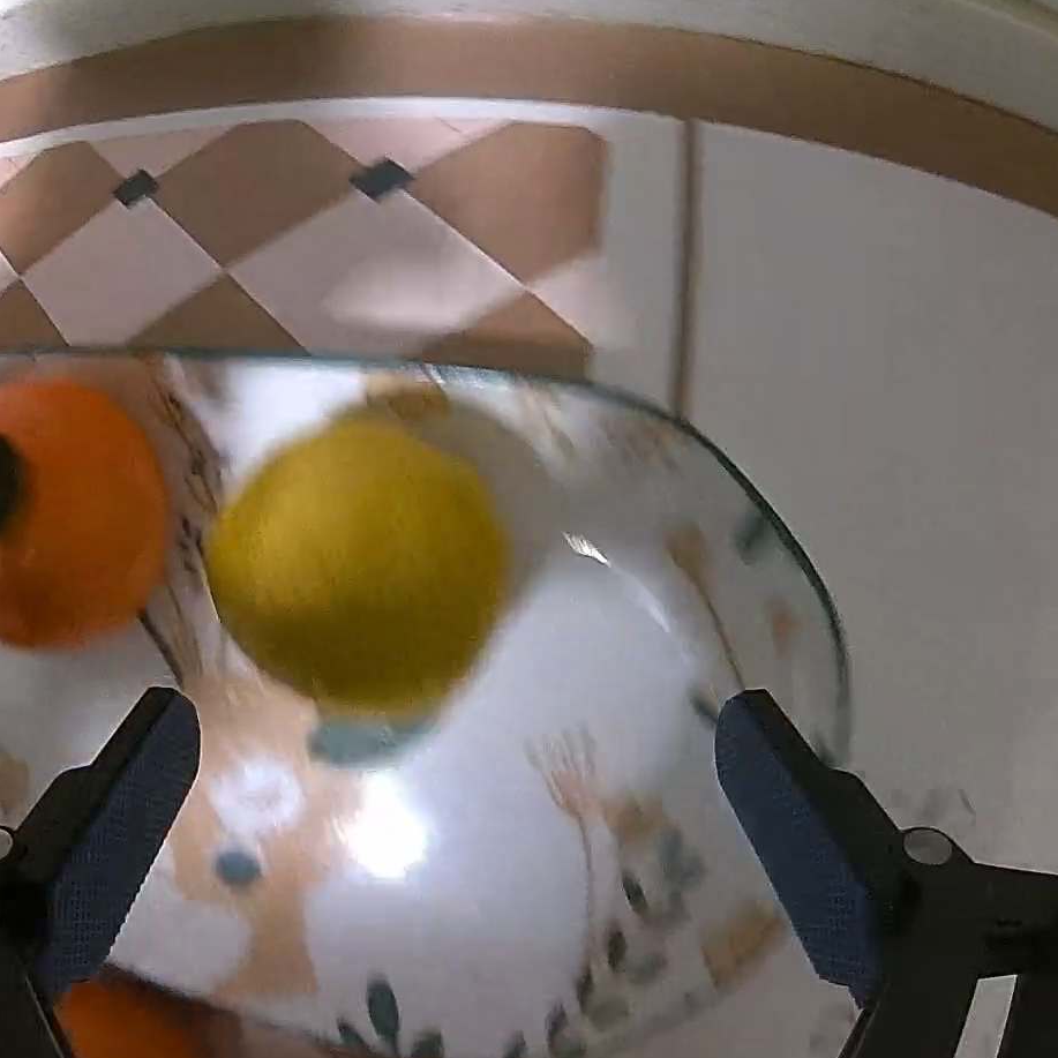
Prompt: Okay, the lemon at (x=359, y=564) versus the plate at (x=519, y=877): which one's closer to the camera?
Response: The lemon

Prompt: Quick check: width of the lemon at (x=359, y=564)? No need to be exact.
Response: 48 mm

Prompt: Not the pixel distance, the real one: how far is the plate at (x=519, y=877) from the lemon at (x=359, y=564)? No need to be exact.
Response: 92 mm

